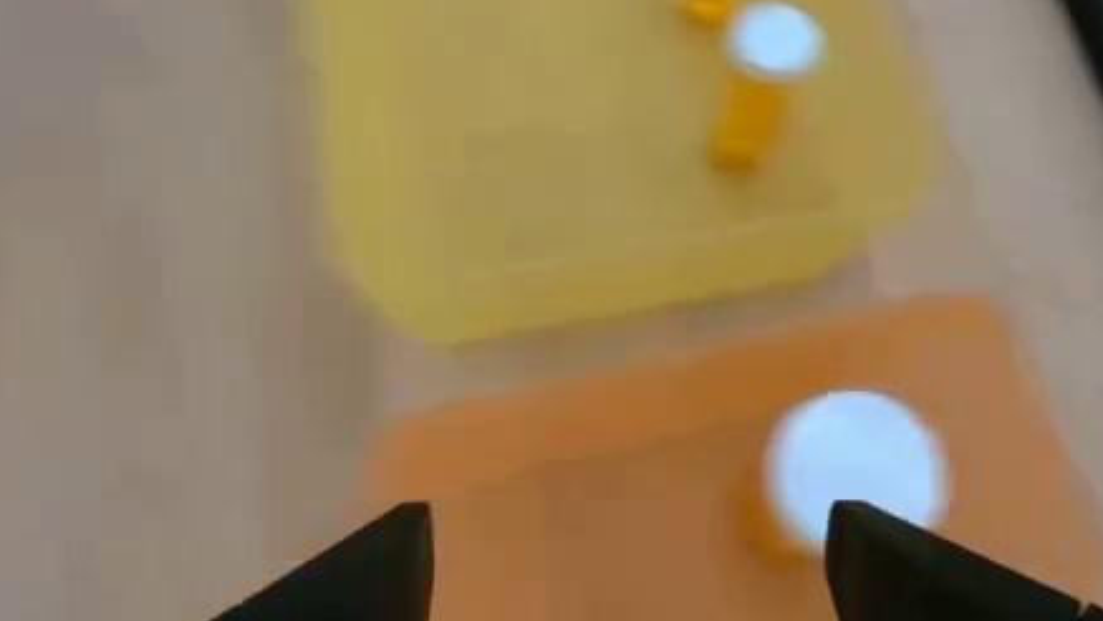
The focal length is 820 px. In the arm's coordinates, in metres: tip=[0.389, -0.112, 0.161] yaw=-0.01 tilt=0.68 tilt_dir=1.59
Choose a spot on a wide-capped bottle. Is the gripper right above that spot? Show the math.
Wide-capped bottle: pixel (851, 470)
Spot straight below the gripper: (591, 612)
Gap right in the image ~ 0.067 m
Gap up in the image ~ 0.032 m
Image right, in the arm's axes = (cos(yaw), sin(yaw)) = (cos(-0.01), sin(-0.01)) = (1.000, -0.010)
Image up, in the arm's axes = (-sin(yaw), cos(yaw)) = (0.010, 1.000)
Move = gap right * image right + gap up * image up = 0.067 * (1.000, -0.010) + 0.032 * (0.010, 1.000) = (0.067, 0.031) m
Target = tip + move = (0.389, -0.112) + (0.067, 0.031) = (0.456, -0.081) m
Distance to move = sqrt(0.067**2 + 0.031**2) = 0.074 m
Lined up (within 0.02 m)? 0.074 >= 0.02, so no
